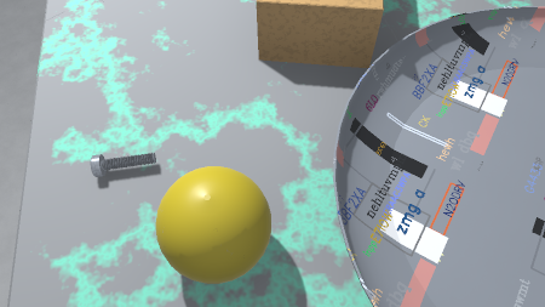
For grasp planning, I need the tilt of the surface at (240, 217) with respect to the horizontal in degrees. 36 deg
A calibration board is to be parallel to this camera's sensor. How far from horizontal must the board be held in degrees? 33 deg
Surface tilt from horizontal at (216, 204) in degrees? 10 deg
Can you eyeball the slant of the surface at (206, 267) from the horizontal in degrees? 67 deg
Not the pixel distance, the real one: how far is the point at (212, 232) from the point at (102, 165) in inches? 3.6 inches
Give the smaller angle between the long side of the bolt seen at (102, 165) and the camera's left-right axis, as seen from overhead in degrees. 9 deg
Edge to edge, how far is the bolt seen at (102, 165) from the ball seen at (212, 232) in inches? 1.3 inches
